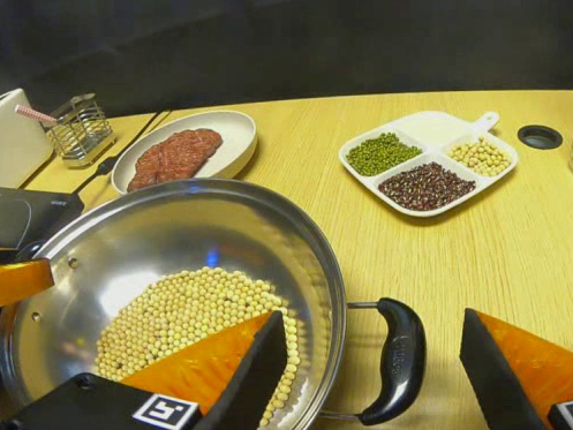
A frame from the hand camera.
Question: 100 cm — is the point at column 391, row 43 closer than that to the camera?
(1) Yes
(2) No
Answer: 1

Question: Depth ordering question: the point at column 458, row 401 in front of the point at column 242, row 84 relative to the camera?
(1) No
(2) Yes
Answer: 2

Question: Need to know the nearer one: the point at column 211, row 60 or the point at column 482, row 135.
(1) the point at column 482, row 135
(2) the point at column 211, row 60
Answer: 1

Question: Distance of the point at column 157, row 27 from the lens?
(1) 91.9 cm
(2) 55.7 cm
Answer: 2

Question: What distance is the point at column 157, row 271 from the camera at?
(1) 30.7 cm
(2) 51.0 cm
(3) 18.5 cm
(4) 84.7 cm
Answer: 1

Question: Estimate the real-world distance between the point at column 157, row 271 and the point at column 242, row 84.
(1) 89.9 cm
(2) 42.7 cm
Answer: 2

